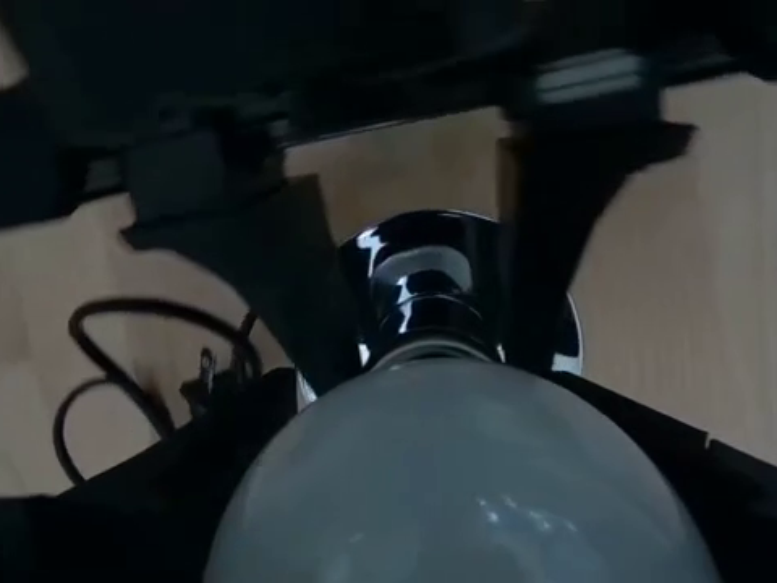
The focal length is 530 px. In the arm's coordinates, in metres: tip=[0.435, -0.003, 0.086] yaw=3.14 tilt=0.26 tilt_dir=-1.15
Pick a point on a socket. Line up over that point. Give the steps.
Socket: pixel (431, 292)
Spot straight below the gripper: (418, 383)
Offset right in the picture ≈ 0.003 m
Offset up in the picture ≈ 0.012 m
Picture right, in the arm's axes = (cos(yaw), sin(yaw)) = (cos(3.14), sin(3.14)) = (-1.000, 0.002)
Picture up, in the arm's axes = (-sin(yaw), cos(yaw)) = (-0.002, -1.000)
Move = offset right × picture right + offset up × picture up = 0.003 × (-1.000, 0.002) + 0.012 × (-0.002, -1.000) = (-0.003, -0.012) m
Goal = tip + move = (0.435, -0.003) + (-0.003, -0.012) = (0.432, -0.015) m
Length of the move = √((-0.003)² + (-0.012)²) = 0.012 m
Lined up before moving (within 0.02 m)? 0.012 < 0.02, so yes
